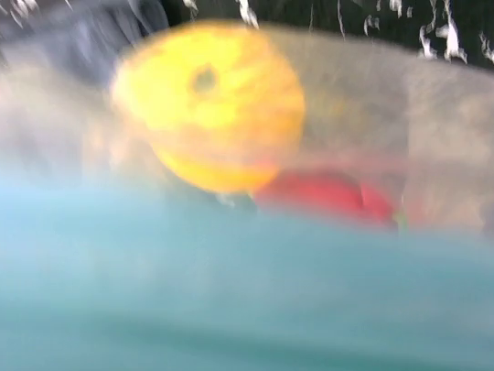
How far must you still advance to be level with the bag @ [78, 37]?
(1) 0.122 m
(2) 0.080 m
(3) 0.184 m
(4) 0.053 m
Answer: 3
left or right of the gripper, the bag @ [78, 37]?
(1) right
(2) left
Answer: 2
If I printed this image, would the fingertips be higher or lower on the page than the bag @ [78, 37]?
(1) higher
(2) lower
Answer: 2
